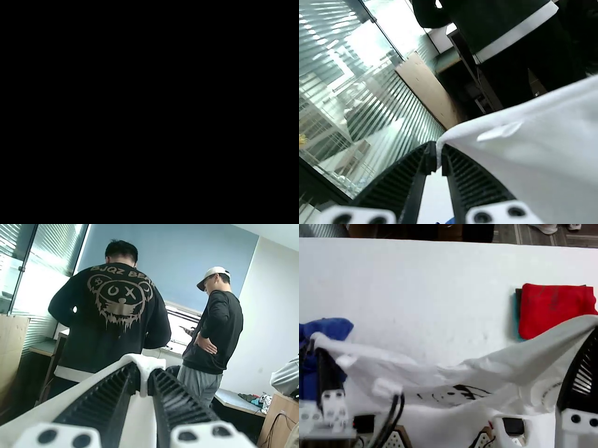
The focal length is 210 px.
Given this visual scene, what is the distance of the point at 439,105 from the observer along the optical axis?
6.277 ft

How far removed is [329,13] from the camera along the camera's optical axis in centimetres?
131.8

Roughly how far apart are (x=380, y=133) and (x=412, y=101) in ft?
1.794

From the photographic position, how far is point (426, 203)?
0.562 meters

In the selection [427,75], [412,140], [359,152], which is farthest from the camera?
[427,75]

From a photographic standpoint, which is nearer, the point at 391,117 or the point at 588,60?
the point at 391,117

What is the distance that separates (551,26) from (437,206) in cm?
78.5

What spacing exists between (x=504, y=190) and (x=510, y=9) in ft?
2.711

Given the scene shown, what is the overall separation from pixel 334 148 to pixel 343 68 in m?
0.507

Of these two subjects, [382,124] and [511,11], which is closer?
[511,11]

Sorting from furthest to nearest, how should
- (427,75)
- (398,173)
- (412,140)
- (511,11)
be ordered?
(427,75), (412,140), (511,11), (398,173)

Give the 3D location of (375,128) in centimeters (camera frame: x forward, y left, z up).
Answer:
(117.6, 40.2, -9.2)

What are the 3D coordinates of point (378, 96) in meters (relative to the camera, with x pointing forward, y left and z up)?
(1.334, 0.442, 0.096)

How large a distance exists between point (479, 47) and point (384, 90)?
2.523 feet

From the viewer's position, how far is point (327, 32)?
1217 mm

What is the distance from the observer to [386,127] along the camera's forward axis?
125.9 centimetres

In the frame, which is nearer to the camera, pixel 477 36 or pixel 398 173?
pixel 398 173

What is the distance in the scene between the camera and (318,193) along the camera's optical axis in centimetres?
62.8

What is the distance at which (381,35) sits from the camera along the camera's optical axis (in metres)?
1.775

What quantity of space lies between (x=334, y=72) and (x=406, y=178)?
120.0 centimetres

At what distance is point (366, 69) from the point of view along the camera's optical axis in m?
1.374

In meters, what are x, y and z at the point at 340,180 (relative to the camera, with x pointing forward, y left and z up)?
(0.841, 0.430, -0.272)

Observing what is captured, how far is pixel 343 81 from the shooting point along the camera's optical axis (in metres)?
1.138
